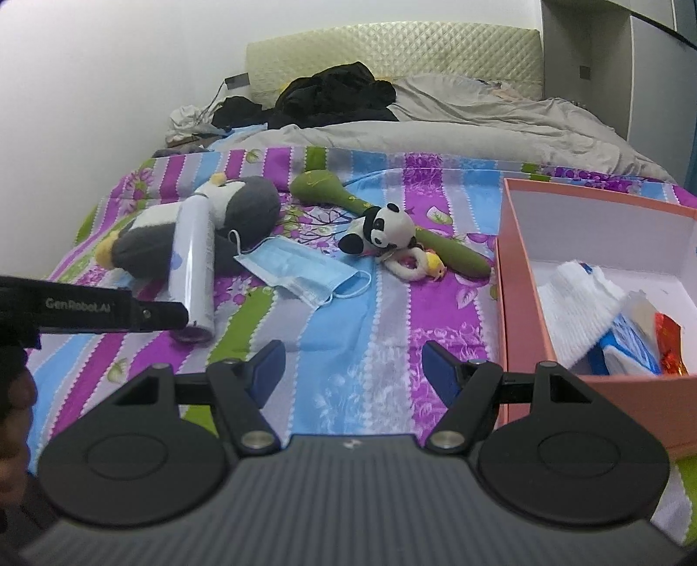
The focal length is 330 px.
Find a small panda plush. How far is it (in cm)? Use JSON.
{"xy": [383, 230], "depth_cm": 39.8}
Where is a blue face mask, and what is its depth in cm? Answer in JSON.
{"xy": [282, 262], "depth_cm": 45.3}
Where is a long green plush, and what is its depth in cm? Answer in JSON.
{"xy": [313, 187], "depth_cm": 60.1}
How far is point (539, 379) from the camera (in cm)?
7.4
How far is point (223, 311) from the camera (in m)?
0.399
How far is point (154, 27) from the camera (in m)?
1.230
